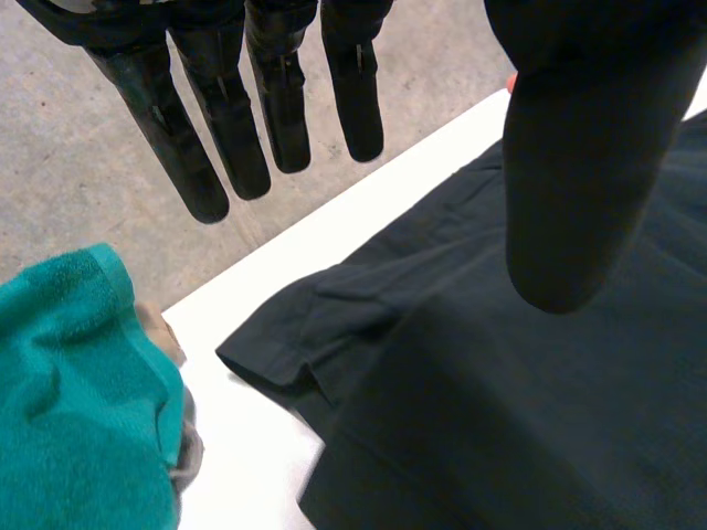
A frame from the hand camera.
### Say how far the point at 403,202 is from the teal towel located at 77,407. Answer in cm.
That's roughly 42cm.

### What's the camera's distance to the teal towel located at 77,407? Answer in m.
Maybe 0.31m.

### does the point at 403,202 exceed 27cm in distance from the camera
Yes.

